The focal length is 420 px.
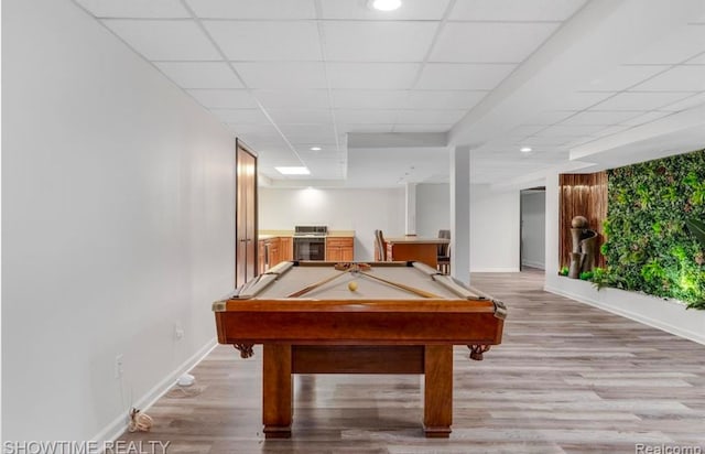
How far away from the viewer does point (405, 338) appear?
2.06 meters

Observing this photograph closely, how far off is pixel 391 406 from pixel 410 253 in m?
4.05

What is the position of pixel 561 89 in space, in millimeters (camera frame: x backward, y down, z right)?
(-2988, -973, 1482)

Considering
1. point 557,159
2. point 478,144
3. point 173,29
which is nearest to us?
point 173,29

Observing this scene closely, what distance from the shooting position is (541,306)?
6.45 meters

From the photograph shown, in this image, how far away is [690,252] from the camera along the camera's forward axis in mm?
5090

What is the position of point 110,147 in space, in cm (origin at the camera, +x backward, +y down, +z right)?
(-241, -46, -138)

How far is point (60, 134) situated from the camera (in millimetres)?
1985

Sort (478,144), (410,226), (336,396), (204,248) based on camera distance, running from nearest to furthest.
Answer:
(336,396), (204,248), (478,144), (410,226)

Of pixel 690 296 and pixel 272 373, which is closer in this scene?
pixel 272 373

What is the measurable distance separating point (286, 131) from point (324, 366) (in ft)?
10.7

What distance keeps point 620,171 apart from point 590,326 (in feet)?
9.15

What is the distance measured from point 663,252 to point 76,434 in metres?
6.47

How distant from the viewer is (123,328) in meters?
2.54

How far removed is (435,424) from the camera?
8.01 ft

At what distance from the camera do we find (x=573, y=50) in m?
2.31

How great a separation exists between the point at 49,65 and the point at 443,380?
254 centimetres

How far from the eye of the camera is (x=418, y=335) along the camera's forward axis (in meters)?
2.06

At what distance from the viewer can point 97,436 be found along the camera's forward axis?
89.7 inches

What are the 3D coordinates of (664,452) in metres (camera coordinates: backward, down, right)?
(-2.32, 1.24, 1.72)

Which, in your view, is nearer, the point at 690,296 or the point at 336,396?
the point at 336,396

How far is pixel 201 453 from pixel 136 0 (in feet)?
7.73

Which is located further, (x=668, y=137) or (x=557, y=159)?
(x=557, y=159)
